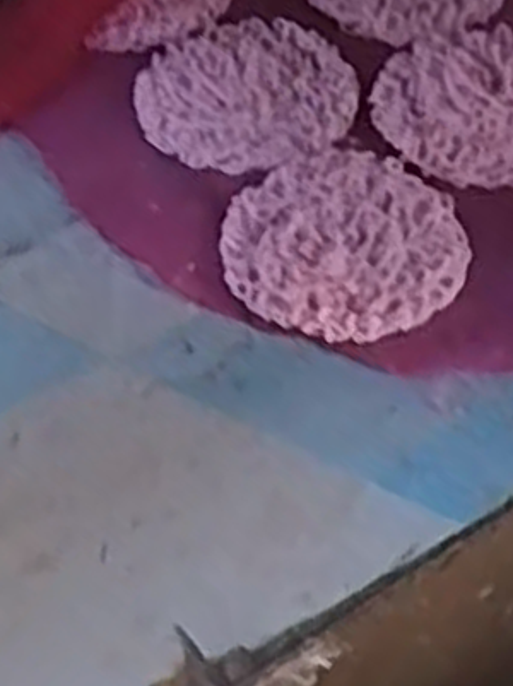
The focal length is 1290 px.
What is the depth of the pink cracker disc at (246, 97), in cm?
48.6
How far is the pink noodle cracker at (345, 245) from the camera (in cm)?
43.3
